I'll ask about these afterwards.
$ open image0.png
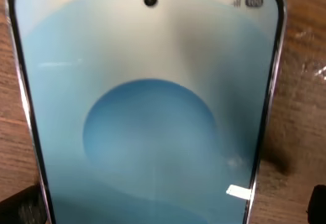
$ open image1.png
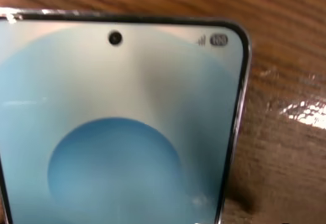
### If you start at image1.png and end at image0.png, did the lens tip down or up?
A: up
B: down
B

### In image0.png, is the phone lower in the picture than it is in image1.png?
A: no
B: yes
A

